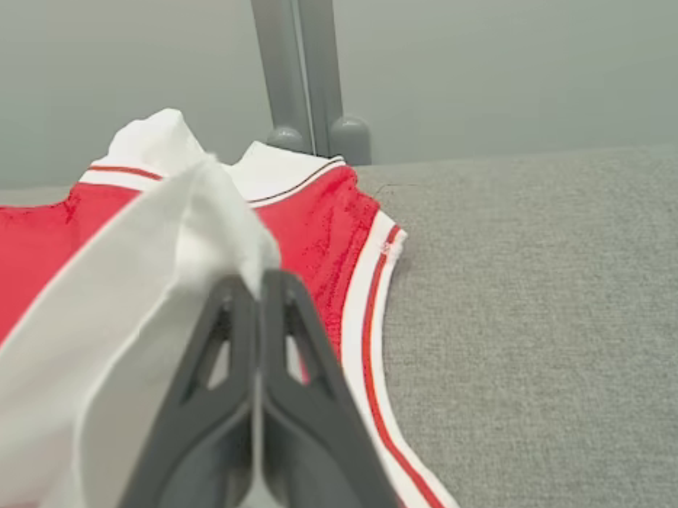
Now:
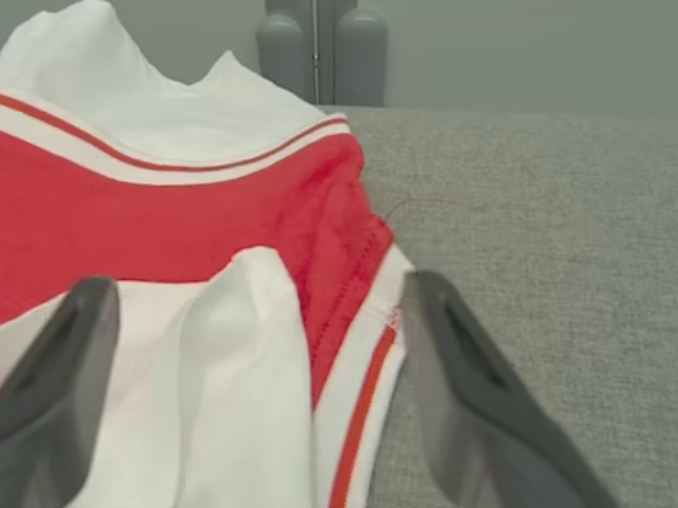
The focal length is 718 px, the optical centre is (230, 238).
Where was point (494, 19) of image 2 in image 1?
[450, 113]
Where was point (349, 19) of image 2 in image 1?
[338, 125]
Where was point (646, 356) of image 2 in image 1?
[530, 261]
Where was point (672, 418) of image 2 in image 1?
[545, 286]
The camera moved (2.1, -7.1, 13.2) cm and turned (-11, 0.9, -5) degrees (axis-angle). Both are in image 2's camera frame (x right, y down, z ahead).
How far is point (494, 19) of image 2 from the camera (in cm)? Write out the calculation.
Same point in image 1: (450, 113)
Lens distortion: small
With the camera's turn undone = (450, 113) rotated by (11, -0.9, 5) degrees = (465, -14)
Shift in y = -14 - 19 = -33 px
Pixels from centre = -14 - 238 = -252 px
Depth = (focal length × move down - pixels from centre × move ahead) / shift = (718 × (-7.1) - (-252) × 13.2) / (-33) = (-5097.8 - (-3326.4)) / (-33) = -1771.4 / (-33) = 53.7 cm
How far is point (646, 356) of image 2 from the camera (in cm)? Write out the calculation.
Same point in image 1: (530, 261)
Lens distortion: small
With the camera's turn undone = (530, 261) rotated by (11, -0.9, 5) degrees = (522, 148)
Shift in y = 148 - 356 = -208 px
Pixels from centre = 148 - 238 = -90 px
Depth = (focal length × move down - pixels from centre × move ahead) / shift = (718 × (-7.1) - (-90) × 13.2) / (-208) = (-5097.8 - (-1188)) / (-208) = -3909.8 / (-208) = 18.8 cm
